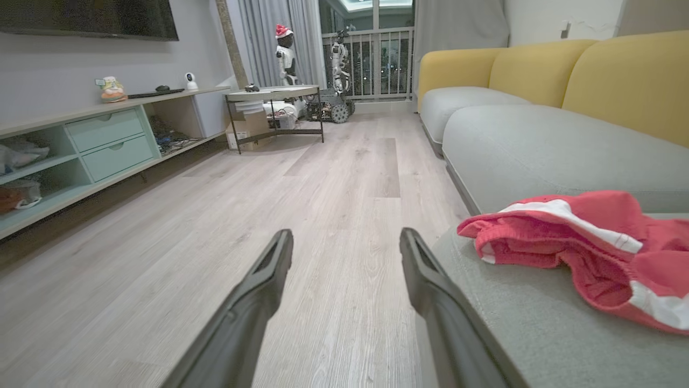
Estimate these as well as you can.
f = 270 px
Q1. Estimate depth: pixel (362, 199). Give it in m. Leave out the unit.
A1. 1.35

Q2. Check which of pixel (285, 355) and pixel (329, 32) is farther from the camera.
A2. pixel (329, 32)

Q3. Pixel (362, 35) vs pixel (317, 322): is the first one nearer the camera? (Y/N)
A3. N

